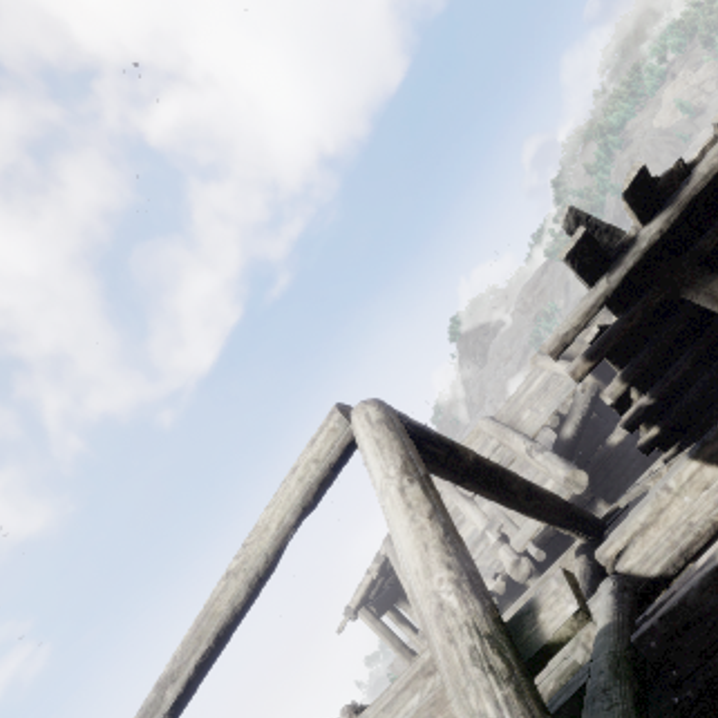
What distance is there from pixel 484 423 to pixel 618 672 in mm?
15817

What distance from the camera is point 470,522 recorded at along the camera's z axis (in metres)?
17.6

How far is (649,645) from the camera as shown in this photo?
4520mm

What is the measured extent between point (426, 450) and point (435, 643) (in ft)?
12.2

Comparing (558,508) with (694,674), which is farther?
(558,508)

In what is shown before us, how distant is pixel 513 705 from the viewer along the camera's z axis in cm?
325

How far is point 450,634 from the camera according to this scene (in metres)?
3.86

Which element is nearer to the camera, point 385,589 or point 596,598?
point 596,598

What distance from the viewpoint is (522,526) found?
1536 centimetres

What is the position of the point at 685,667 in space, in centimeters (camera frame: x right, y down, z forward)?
(221, 208, 442)

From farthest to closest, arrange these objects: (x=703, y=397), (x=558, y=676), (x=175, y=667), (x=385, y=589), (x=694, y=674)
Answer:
1. (x=385, y=589)
2. (x=703, y=397)
3. (x=175, y=667)
4. (x=558, y=676)
5. (x=694, y=674)

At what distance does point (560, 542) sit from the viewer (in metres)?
15.3

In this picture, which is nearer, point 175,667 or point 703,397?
point 175,667

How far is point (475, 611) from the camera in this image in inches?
156

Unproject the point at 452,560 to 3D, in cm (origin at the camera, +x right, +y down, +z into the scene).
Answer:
(62, 131, 446)

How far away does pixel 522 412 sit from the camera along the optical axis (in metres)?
19.4

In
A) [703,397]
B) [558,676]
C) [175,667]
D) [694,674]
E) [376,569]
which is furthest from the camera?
[376,569]

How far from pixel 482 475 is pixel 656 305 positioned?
278cm

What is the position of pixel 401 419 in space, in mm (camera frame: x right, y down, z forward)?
(476, 657, 7328)

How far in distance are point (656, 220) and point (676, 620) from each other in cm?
442

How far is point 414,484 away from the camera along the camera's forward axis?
5.46 meters

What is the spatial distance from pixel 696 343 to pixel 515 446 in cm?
922

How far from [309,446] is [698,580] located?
13.2 feet
